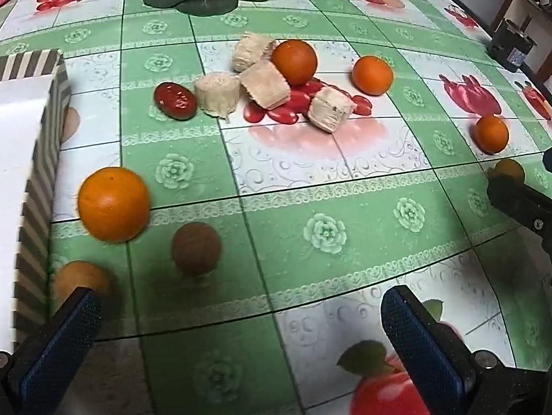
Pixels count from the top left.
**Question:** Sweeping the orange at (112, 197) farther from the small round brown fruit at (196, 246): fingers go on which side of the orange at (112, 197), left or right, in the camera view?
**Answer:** Right.

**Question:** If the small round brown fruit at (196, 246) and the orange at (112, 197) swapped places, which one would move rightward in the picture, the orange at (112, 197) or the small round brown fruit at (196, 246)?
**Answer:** The orange.

